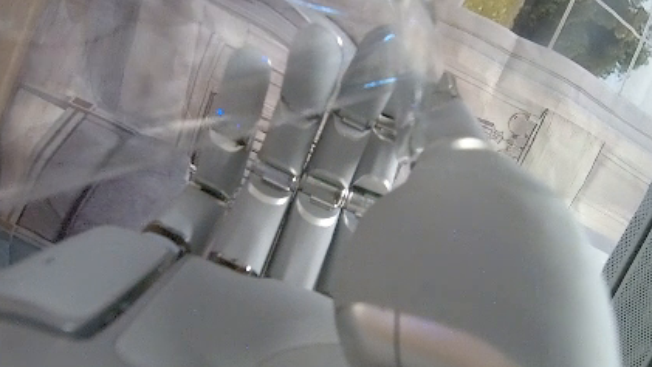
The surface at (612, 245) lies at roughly 53.7 centimetres from the camera.
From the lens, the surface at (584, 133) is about 47.8 centimetres away.
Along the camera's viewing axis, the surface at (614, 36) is 46.7 centimetres out.
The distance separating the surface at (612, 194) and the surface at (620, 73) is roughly 16.1 centimetres.
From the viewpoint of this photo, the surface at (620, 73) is 47.9 centimetres away.
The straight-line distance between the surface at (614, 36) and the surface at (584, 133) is 12.3 centimetres.
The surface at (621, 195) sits 51.7 centimetres from the camera.
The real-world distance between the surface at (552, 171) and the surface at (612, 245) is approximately 18.0 centimetres.
